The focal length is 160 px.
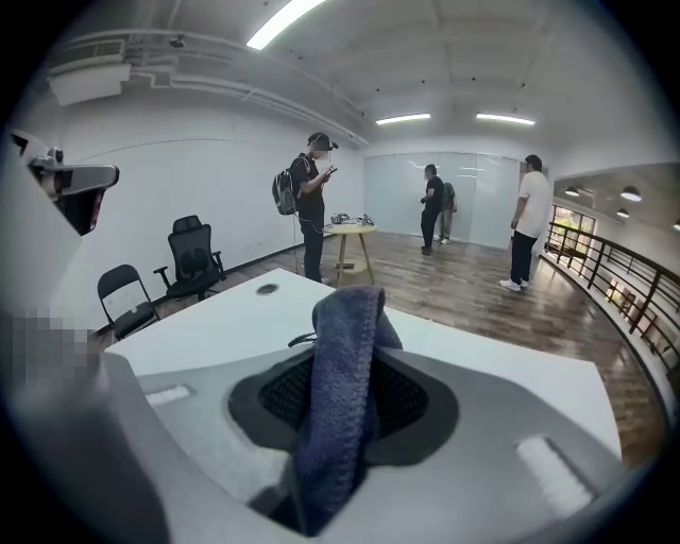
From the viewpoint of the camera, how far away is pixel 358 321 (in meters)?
0.087

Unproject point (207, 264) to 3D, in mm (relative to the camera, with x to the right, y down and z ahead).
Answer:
(-1400, -67, 1341)

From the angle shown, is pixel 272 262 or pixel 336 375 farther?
pixel 272 262

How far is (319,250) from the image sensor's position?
60.46 inches

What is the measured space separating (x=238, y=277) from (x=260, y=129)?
7.676 ft

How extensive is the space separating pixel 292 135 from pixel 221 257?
8.018ft

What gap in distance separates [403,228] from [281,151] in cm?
329.8

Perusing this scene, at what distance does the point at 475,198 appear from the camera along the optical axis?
285.1cm

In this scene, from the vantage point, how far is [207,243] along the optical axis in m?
1.343

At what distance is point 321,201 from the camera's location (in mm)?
1417

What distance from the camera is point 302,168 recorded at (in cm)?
117.7

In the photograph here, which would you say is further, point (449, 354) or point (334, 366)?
point (449, 354)

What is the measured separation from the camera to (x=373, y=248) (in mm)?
3006

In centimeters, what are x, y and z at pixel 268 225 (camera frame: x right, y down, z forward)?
(-133.1, -76.9, 255.6)

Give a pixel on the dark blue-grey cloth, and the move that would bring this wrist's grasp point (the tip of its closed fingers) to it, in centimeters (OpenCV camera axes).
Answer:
(340,394), offset (0.4, 0.9, -3.8)

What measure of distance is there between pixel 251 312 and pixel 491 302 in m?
1.982

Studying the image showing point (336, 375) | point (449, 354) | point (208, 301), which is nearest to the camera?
point (336, 375)

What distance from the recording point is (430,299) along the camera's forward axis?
4.884ft
